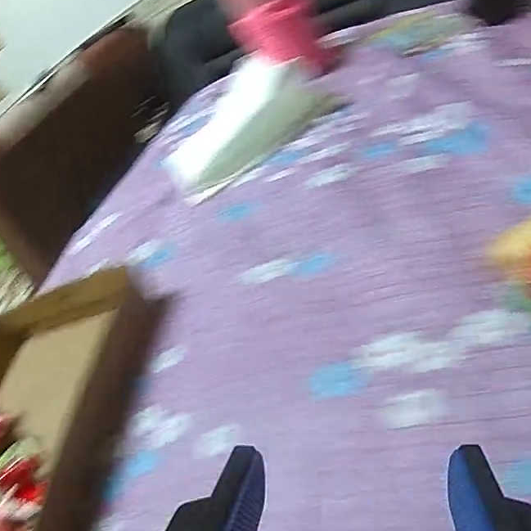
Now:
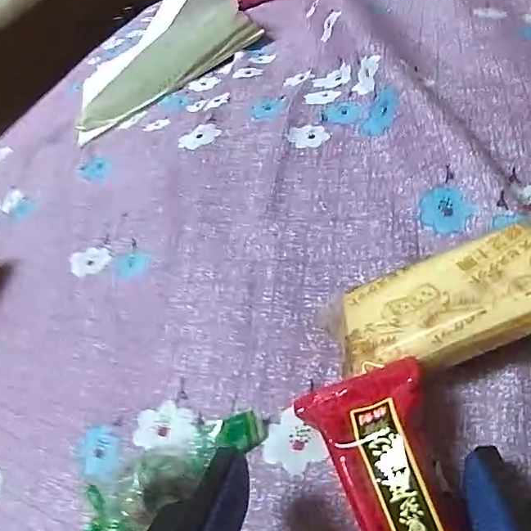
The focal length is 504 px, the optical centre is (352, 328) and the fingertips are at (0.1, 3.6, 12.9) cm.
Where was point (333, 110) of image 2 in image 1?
[438, 143]
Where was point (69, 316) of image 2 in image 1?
[263, 309]
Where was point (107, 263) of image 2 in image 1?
[288, 269]
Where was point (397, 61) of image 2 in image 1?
[471, 104]
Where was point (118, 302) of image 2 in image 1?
[311, 290]
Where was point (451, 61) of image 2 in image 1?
[502, 100]
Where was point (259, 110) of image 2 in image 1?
[373, 152]
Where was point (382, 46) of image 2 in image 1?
[454, 95]
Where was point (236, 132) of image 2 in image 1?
[360, 169]
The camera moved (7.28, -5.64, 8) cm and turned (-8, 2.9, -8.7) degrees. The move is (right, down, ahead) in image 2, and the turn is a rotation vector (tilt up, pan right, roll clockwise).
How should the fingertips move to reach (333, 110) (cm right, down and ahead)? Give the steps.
Match in image 1: (438, 143)
Lens distortion: too large to triangulate
Depth by eye ≈ 23.5 cm
Right of the camera ≈ -1.0 cm
Down from the camera ≈ -10.9 cm
Offset = (right, down, depth) − fingertips = (-1.0, -10.9, 23.5) − (0.1, 3.6, 12.9) = (-1.1, -14.5, 10.6) cm
Between the fingers? no
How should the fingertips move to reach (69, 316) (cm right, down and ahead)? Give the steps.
Match in image 1: (263, 309)
Lens distortion: too large to triangulate
Depth by eye ≈ 21.2 cm
Right of the camera ≈ -13.4 cm
Down from the camera ≈ -0.6 cm
Offset = (right, down, depth) − fingertips = (-13.4, -0.6, 21.2) − (0.1, 3.6, 12.9) = (-13.5, -4.2, 8.3) cm
Between the fingers? no
